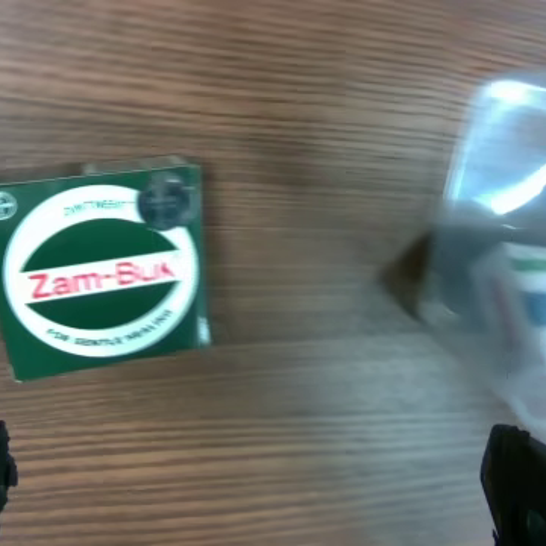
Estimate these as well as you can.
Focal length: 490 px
(1) Should you shift left or right to be lined up with the green Zam-Buk box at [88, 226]?
Solution: For the green Zam-Buk box, it's left.
(2) Is the green Zam-Buk box still farther away than 0.041 m along the line the tool tip is pointing? (yes/no)
Solution: Yes.
(3) To point directly at the green Zam-Buk box, which way does the arm need to shift in the wrist camera view, upward or downward?
Solution: It has to go up to point at the green Zam-Buk box.
